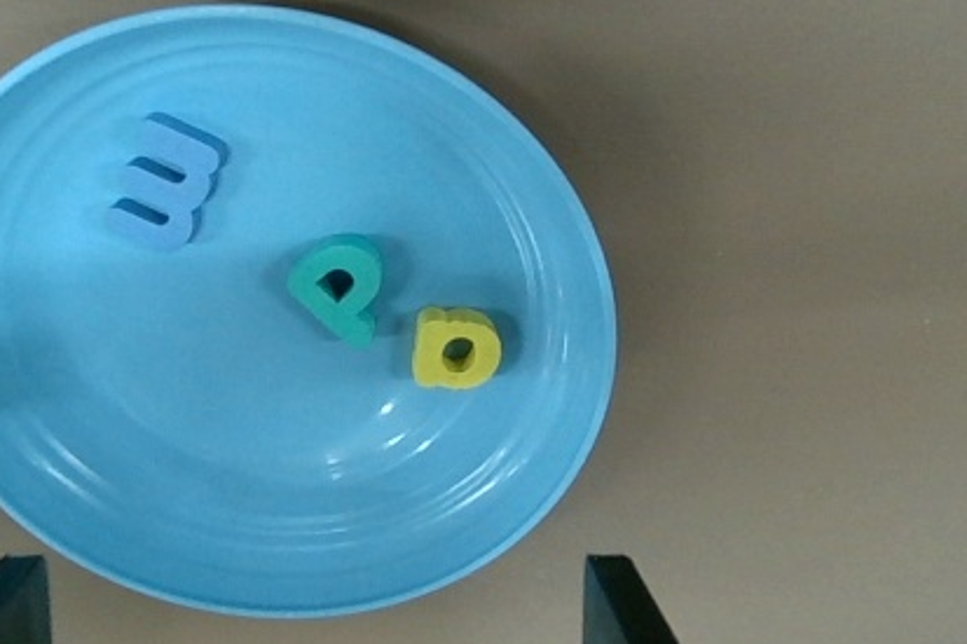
Q: Gripper needs to go left or right to reach the blue plate @ [43, 436]?
A: left
Q: What's the approach-axis offset to the blue plate @ [43, 436] from the fingertips? [millimeters]
A: 113
